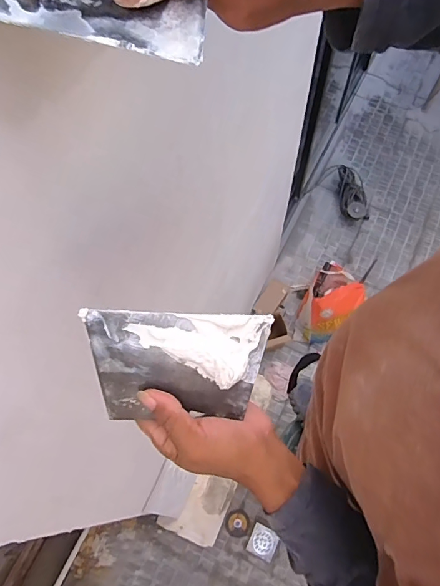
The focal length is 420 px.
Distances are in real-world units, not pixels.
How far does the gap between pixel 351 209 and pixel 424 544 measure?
234.2cm

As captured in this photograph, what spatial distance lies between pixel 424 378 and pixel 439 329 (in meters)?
0.038

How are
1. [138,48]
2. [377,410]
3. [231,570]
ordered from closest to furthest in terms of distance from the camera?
[138,48] → [377,410] → [231,570]

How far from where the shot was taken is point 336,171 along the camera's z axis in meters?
2.647

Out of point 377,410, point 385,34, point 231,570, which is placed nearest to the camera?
point 377,410

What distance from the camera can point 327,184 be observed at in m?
2.600

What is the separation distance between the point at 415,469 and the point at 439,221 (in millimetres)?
2594

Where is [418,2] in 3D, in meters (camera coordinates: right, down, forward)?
(0.152, -0.222, 0.311)

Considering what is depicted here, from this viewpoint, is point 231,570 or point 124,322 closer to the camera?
point 124,322

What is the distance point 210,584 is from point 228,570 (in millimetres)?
86

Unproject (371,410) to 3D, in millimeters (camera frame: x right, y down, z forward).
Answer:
(110, 85, 300)

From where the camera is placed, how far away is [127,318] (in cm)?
34.4

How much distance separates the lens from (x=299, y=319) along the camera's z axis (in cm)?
208.5

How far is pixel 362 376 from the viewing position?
1.102 feet

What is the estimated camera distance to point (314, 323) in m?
2.020

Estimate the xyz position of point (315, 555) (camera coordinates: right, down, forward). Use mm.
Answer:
(80, 218, 351)

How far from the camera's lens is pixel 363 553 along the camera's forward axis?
35.0 centimetres

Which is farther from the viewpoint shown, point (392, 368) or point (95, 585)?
point (95, 585)

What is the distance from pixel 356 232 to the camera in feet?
7.979

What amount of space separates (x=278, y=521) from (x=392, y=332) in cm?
18.7

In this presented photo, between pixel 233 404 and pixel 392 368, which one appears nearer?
pixel 392 368

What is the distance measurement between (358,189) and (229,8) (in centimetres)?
235.1

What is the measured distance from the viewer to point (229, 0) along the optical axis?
26.0cm
